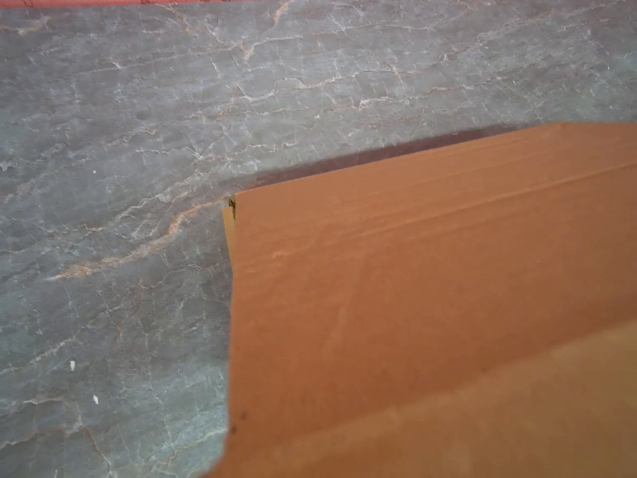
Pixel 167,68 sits 11.0 inches from the camera.
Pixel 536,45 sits 13.8 inches from the camera.
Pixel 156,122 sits 10.1 inches from the camera.
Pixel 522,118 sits 12.1 inches from the camera.
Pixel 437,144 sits 11.1 inches from the camera.
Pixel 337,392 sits 4.1 inches from the camera.
